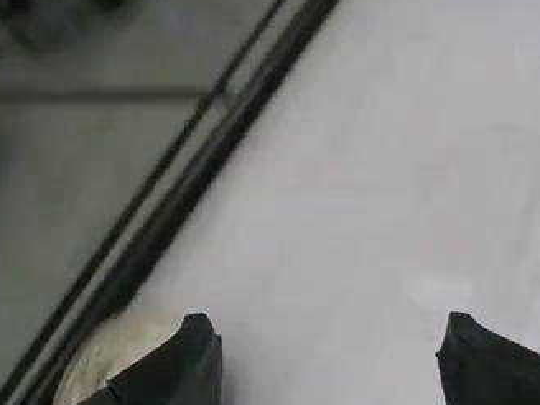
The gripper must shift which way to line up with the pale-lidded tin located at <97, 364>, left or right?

left

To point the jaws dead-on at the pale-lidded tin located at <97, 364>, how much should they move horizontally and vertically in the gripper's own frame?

left 135 millimetres / down 141 millimetres

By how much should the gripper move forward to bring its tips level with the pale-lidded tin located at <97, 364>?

around 218 millimetres

